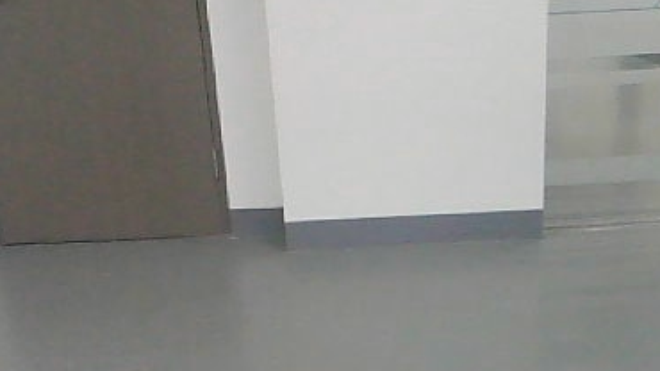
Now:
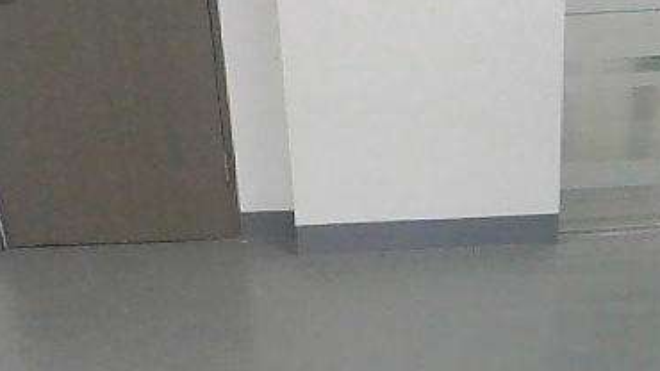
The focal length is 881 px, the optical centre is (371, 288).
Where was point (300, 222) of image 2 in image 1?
[289, 218]
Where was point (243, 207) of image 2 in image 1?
[232, 204]
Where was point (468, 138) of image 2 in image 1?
[454, 135]
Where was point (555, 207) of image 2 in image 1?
[540, 203]
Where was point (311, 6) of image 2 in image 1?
[299, 5]
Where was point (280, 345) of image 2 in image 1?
[270, 338]
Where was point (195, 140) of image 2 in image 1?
[184, 138]
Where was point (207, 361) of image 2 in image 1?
[199, 354]
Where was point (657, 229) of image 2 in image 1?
[639, 224]
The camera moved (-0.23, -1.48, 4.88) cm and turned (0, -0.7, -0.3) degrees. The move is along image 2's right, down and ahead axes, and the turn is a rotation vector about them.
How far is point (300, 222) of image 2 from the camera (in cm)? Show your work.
In image 1: (289, 218)
Lens distortion: small
Without the rotation = (289, 218) rotated by (0, 0.7, 0.3) degrees = (300, 218)
Shift in y = 218 − 222 = -4 px, too small to triangulate
Estimated depth ≈ 319.4 cm
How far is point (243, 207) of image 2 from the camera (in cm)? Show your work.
In image 1: (232, 204)
Lens distortion: small
Without the rotation = (232, 204) rotated by (0, 0.7, 0.3) degrees = (243, 203)
Shift in y = 203 − 207 = -4 px, too small to triangulate
Estimated depth ≈ 341.1 cm
